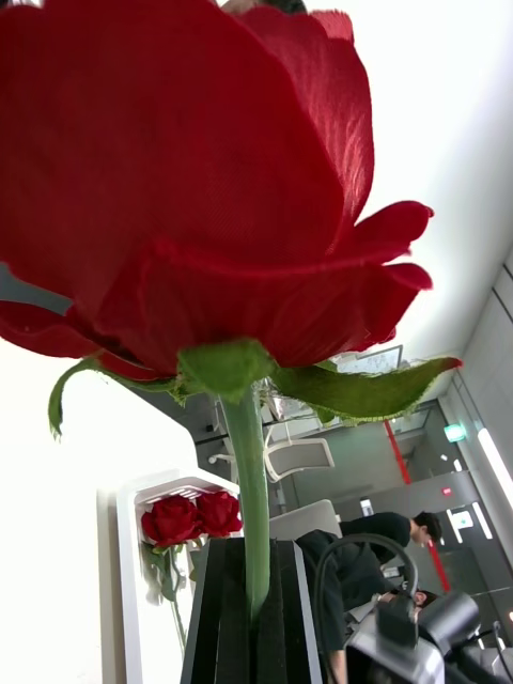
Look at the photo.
Question: The point at (494, 274) is how far from the camera (meters)?
Answer: 3.42

Question: Answer this for the image: the point at (190, 412) closer to the camera than the point at (468, 550)?
Answer: Yes

Question: From this vantage point, how far off is the point at (463, 467) (meters)?
Answer: 4.86

Question: How much distance separates the camera from the point at (453, 469) (meters)?
Answer: 4.85

Question: Please compute the straight-line distance between the point at (190, 412) and the point at (426, 350). (in meters)
Answer: 2.56

Question: Estimate how far from the lens the point at (477, 126) is. (in meters)
Answer: 2.14

